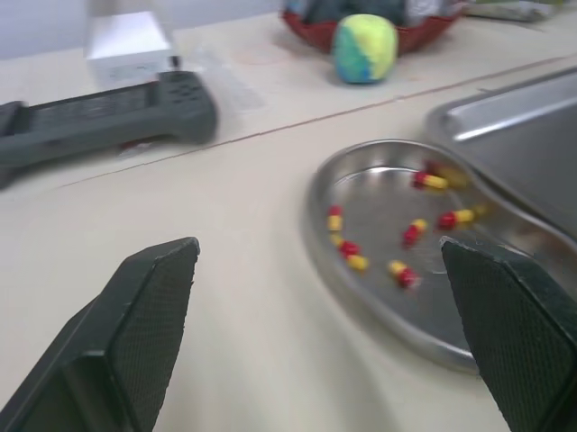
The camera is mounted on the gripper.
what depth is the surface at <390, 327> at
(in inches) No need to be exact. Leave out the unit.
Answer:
6
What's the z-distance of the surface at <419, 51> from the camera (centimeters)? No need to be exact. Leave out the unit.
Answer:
45
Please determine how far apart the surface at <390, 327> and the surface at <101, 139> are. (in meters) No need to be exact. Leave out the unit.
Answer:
0.27
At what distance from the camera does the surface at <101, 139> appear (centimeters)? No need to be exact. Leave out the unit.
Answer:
29
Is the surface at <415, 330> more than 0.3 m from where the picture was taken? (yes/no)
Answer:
no
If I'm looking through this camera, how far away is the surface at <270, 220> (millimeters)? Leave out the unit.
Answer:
229
